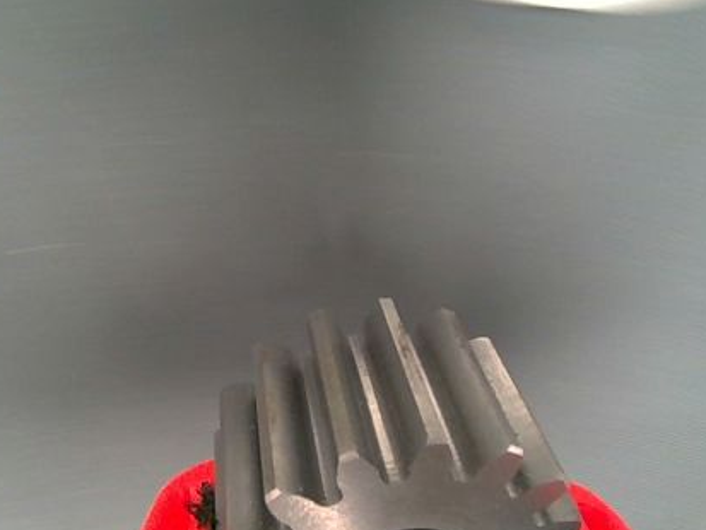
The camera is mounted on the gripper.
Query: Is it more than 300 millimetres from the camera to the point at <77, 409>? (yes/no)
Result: No
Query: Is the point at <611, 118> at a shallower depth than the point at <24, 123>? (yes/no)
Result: No
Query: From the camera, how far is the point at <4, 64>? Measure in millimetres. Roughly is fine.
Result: 105
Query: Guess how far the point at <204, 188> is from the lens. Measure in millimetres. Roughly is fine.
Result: 122
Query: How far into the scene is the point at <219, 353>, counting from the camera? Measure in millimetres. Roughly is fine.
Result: 138
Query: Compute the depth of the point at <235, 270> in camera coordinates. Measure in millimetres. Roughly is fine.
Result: 130
